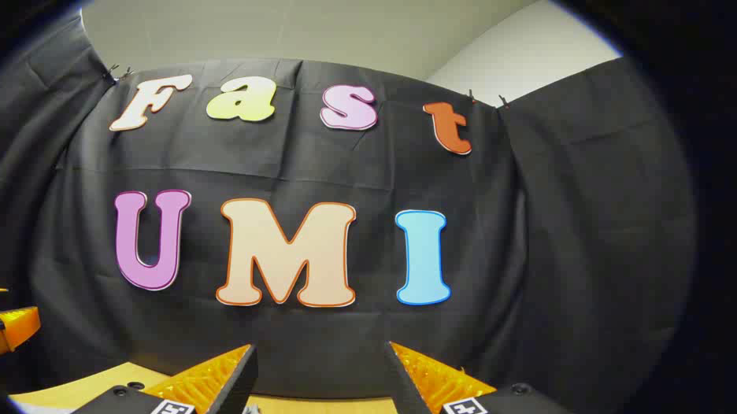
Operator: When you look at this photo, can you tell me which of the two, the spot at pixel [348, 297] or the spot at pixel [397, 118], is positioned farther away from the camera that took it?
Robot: Measured from the camera, the farther of the spot at pixel [348, 297] and the spot at pixel [397, 118] is the spot at pixel [397, 118].
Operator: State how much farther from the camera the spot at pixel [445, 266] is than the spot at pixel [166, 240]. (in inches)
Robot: The additional distance from the camera to the spot at pixel [445, 266], beyond the spot at pixel [166, 240], is 8.9 inches.
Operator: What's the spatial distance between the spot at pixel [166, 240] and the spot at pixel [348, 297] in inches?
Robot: A straight line from the spot at pixel [166, 240] to the spot at pixel [348, 297] would be 20.6 inches long.
